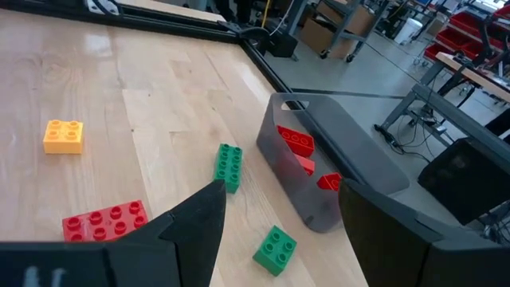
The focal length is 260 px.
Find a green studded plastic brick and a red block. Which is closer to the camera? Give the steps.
Green studded plastic brick: at (273, 255), depth ≈ 26.1 cm
Red block: at (101, 226), depth ≈ 22.3 cm
Comparison: 22.3 < 26.1
Closer to the camera: red block
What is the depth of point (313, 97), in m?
0.419
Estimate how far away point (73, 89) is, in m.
0.345
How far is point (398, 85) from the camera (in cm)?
377.4
